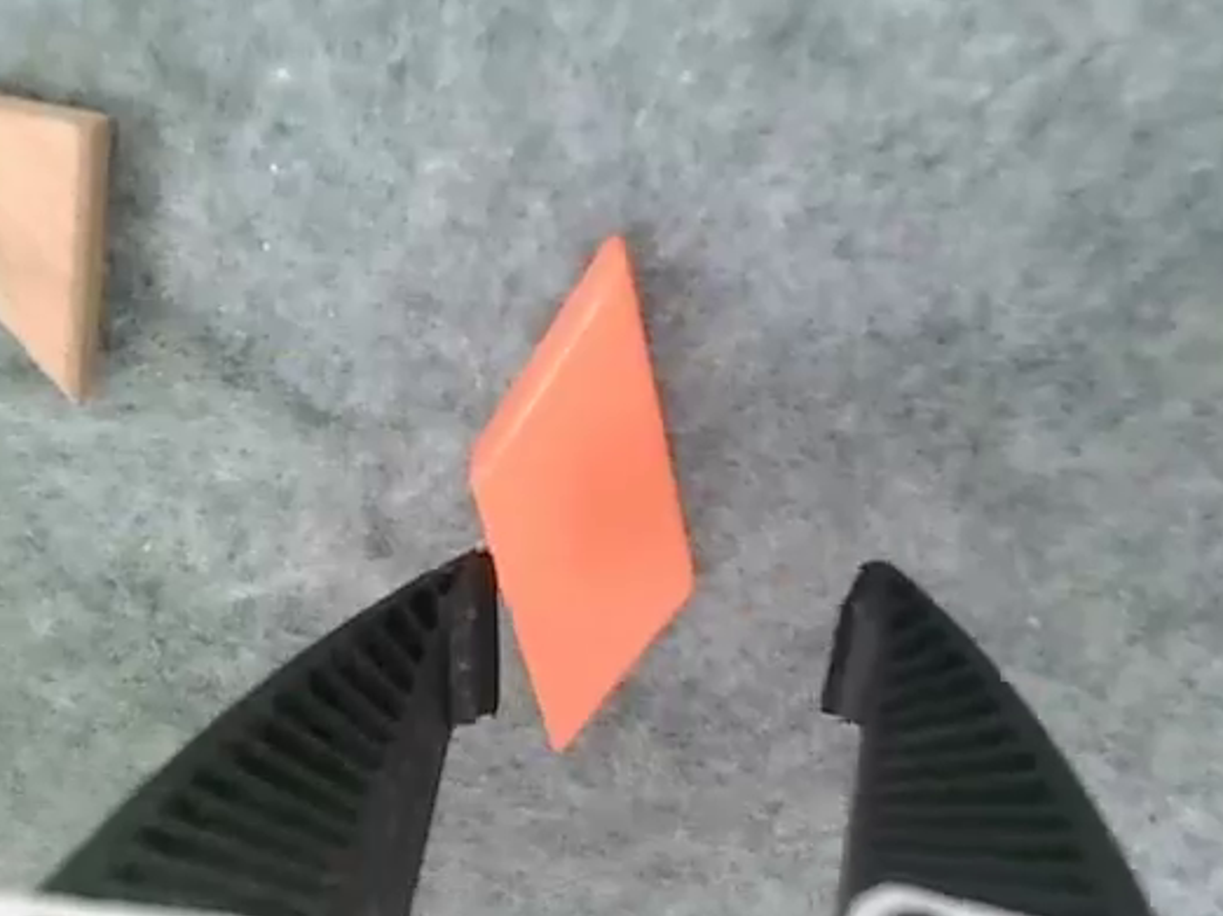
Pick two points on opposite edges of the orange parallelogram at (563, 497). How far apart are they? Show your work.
Physical size ~ 2.6 cm
Opposite edges: (479, 515), (674, 474)
Size in the image = sqrt((674 - 479)**2 + (515 - 474)**2) = 199 px
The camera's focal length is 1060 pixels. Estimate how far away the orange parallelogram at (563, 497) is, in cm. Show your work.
Distance from the camera = focal length * physical size / size in the image = 1060 * 2.6 / 199 = 13.8 cm
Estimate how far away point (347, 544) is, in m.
0.15
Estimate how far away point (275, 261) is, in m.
0.13
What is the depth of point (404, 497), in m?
0.15
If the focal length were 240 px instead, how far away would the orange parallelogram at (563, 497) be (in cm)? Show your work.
Distance from the camera = focal length * physical size / size in the image = 240 * 2.6 / 199 = 3.1 cm
